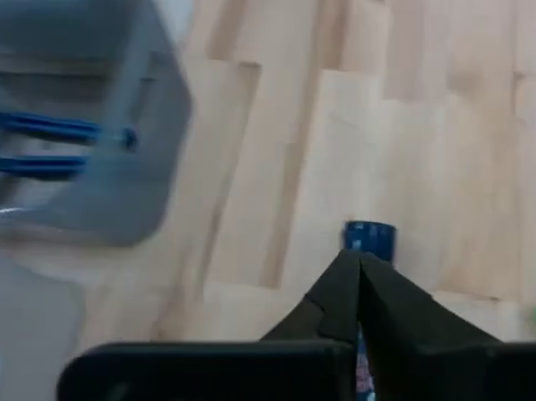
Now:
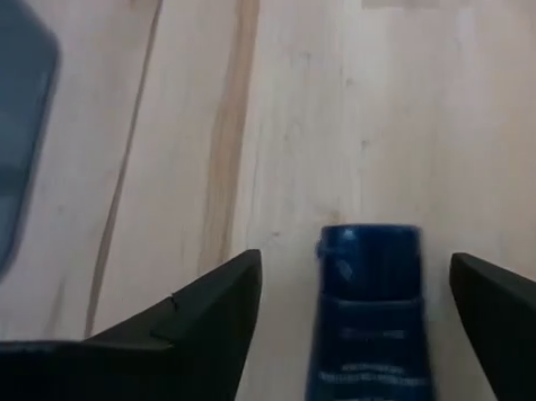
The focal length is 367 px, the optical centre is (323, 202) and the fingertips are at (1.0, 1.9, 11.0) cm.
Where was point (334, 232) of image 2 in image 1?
[352, 225]
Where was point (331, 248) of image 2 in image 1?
[349, 231]
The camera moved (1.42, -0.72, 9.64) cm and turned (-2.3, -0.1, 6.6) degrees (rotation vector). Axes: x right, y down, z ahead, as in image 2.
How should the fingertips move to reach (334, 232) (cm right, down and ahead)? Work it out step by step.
Match in image 1: (352, 225)
Lens distortion: small, but there's too little parallax to triangulate reliably
Depth ≈ 10.8 cm
Right of the camera = (x - centre x) × depth / focal length = (334 - 323) × 10.8 / 367 = 0.3 cm
Down from the camera = (y - centre y) × depth / focal length = (232 - 202) × 10.8 / 367 = 0.9 cm
Offset = (right, down, depth) - fingertips = (0.3, 0.9, 10.8) - (1.0, 1.9, 11.0) = (-0.7, -1.0, -0.2) cm
Between the fingers? maybe
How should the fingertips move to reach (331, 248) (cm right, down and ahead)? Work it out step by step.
Match in image 1: (349, 231)
Lens distortion: small
With the camera's turn undone = (349, 231) rotated by (2.3, 0.1, -6.6) degrees = (352, 213)
Parallax in y = 213 - 248 = -35 px
Pixels from centre = 213 - 202 = 11 px
Depth = (focal length × move down - pixels from centre × move ahead) / parallax = (367 × (-0.72) - 11 × 9.64) / (-35) = (-264.24 - 106.04) / (-35) = -370.28 / (-35) = 10.6 cm
Right of the camera = (x - centre x) × depth / focal length = (331 - 323) × 10.6 / 367 = 0.2 cm
Down from the camera = (y - centre y) × depth / focal length = (248 - 202) × 10.6 / 367 = 1.3 cm
Offset = (right, down, depth) - fingertips = (0.2, 1.3, 10.6) - (1.0, 1.9, 11.0) = (-0.8, -0.6, -0.4) cm
Between the fingers? yes
